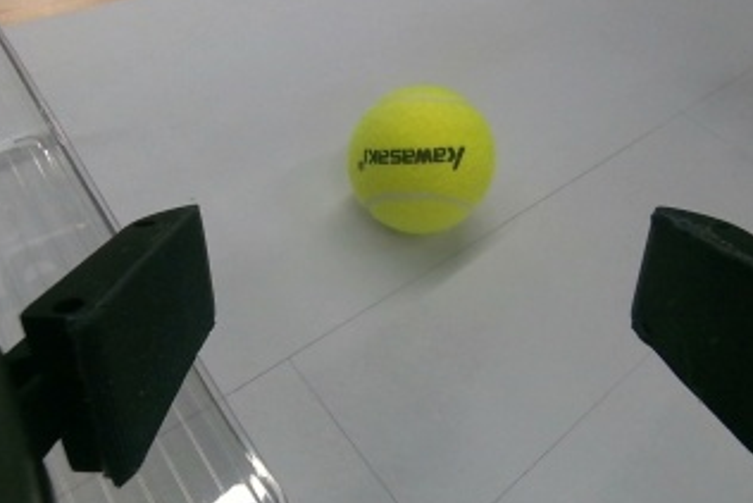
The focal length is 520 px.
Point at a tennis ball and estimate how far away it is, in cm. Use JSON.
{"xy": [420, 146], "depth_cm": 20.9}
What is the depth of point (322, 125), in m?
0.298
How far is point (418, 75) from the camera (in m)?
0.336
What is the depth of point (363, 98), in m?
0.315
